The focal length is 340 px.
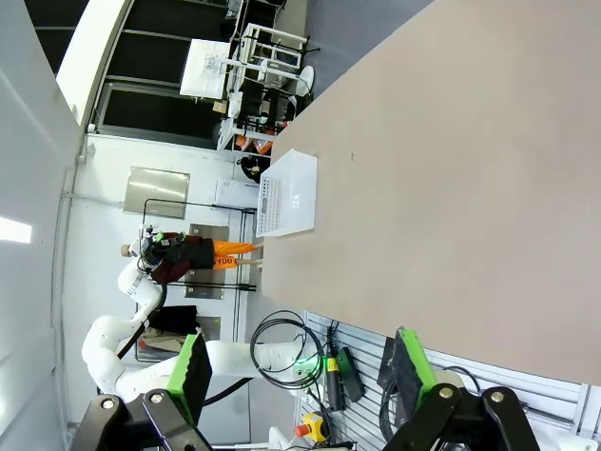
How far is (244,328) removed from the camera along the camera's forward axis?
4.262 meters

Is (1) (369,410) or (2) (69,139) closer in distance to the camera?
(1) (369,410)

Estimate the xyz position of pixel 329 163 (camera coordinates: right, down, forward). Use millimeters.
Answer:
(71, -153, 839)

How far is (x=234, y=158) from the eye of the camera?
447.6 centimetres

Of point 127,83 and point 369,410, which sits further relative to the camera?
point 127,83

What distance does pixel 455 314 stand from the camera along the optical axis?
1.423 ft

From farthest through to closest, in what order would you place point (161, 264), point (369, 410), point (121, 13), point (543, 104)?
1. point (121, 13)
2. point (161, 264)
3. point (369, 410)
4. point (543, 104)

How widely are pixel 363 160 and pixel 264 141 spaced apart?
298.7 centimetres

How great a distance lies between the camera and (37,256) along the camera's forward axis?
2843 millimetres

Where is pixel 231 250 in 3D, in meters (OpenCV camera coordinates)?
(-0.751, 0.272, 3.721)

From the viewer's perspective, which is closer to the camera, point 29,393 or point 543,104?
point 543,104

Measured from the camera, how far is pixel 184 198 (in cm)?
426.7

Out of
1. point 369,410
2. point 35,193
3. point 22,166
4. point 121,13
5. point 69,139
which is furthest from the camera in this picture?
point 121,13

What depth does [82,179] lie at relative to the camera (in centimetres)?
378.9

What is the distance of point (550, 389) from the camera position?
377mm

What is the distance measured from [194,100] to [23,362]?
3848mm

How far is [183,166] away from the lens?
430.0 centimetres

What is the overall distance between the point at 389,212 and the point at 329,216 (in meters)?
0.226

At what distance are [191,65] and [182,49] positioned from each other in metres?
1.811

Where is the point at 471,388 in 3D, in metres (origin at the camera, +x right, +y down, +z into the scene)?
(0.309, 0.292, 0.525)

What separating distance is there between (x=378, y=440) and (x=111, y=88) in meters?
4.894

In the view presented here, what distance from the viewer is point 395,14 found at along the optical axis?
2.024 meters

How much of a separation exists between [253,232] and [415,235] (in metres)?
4.073
